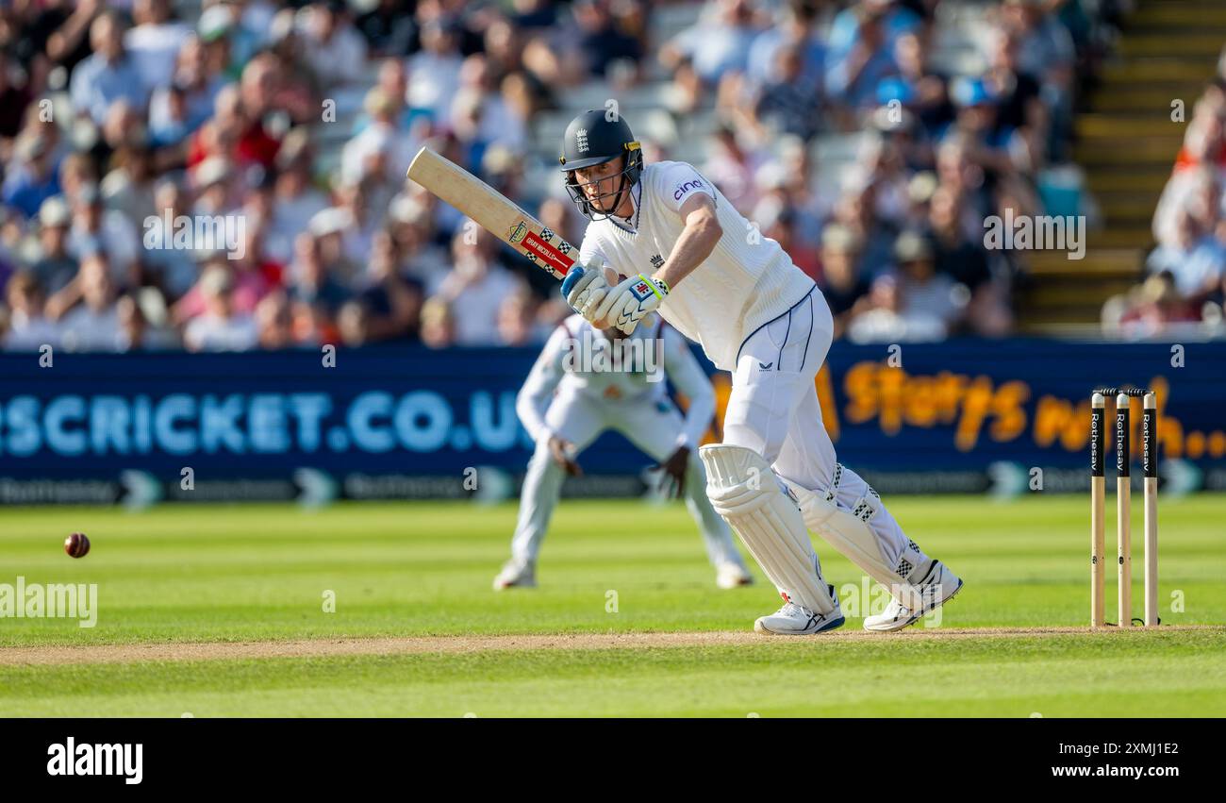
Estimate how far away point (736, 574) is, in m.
11.469
